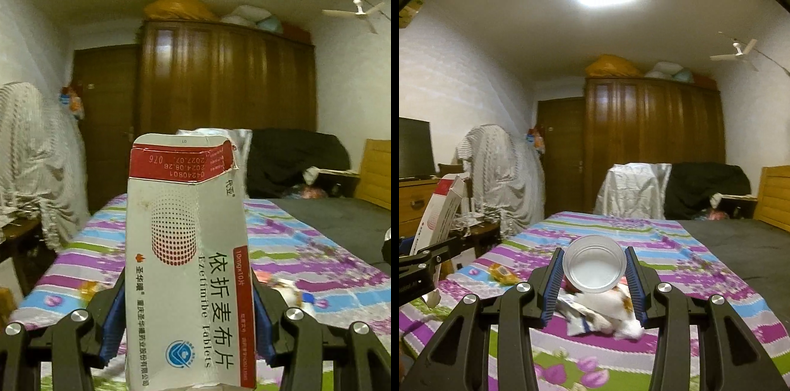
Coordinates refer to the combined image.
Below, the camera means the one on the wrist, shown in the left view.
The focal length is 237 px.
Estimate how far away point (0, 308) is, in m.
0.353
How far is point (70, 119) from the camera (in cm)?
203.2
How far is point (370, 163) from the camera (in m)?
1.470
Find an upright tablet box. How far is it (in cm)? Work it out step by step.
Location: (188, 267)
Edges: (125, 274), (251, 274)
Size in the image = 251 - 125 = 126 px
Actual size ~ 5.3 cm
Depth = focal length * actual size / size in the image = 237 * 5.3 / 126 = 10.0 cm
